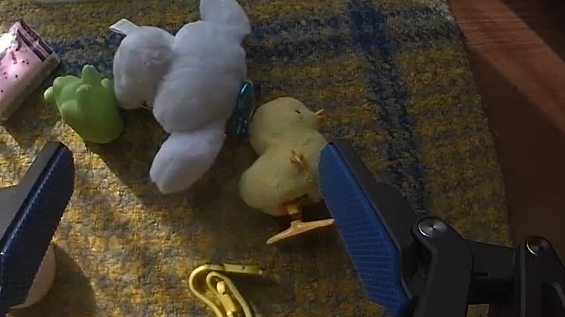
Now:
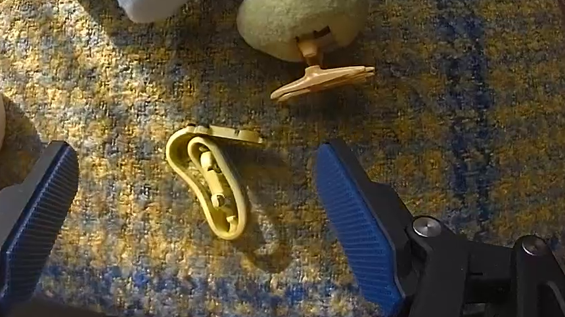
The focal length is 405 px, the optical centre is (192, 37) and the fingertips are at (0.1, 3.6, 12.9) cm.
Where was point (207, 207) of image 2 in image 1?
out of view
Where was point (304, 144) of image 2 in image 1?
[291, 270]
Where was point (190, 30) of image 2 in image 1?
[202, 192]
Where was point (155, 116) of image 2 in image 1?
[178, 257]
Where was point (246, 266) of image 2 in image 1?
out of view
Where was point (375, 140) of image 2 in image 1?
[344, 263]
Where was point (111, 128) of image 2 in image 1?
[144, 267]
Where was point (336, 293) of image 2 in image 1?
out of view
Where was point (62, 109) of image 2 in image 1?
[102, 253]
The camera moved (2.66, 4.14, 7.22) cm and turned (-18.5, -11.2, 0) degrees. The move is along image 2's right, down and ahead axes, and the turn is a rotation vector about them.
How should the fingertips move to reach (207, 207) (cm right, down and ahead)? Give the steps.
In image 1: out of view, so can't triangulate
Depth by eye ≈ 16.3 cm
Right of the camera ≈ 0.6 cm
Down from the camera ≈ 7.3 cm
Offset = (right, down, depth) − fingertips = (0.6, 7.3, 16.3) − (0.1, 3.6, 12.9) = (0.5, 3.7, 3.4) cm
Between the fingers? no
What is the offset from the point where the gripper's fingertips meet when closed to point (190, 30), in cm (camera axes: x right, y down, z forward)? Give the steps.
In image 1: (202, 192)
Lens distortion: too large to triangulate
Depth by eye ≈ 20.2 cm
Right of the camera = (x − centre x) × depth ÷ focal length = (190 − 192) × 20.2 ÷ 405 = -0.1 cm
Down from the camera = (y − centre y) × depth ÷ focal length = (30 − 37) × 20.2 ÷ 405 = -0.3 cm
Offset = (right, down, depth) − fingertips = (-0.1, -0.3, 20.2) − (0.1, 3.6, 12.9) = (-0.2, -3.9, 7.3) cm
Between the fingers? no
